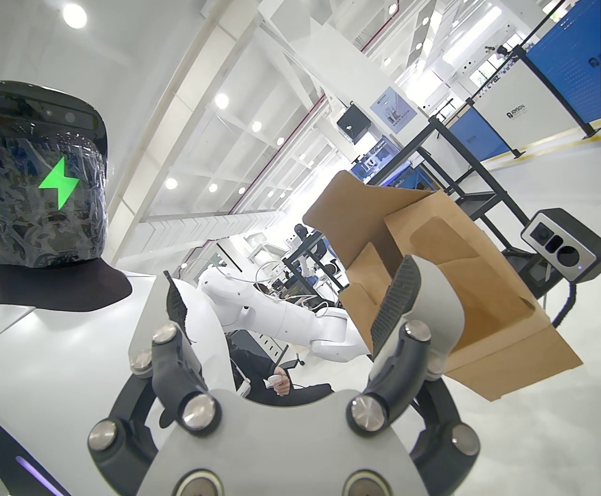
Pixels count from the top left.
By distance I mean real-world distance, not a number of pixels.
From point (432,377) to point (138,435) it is 3.7 inches.
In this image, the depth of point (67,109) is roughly 10.3 inches.
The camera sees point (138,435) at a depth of 2.6 inches.
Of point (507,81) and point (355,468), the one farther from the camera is point (507,81).
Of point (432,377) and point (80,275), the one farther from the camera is point (80,275).
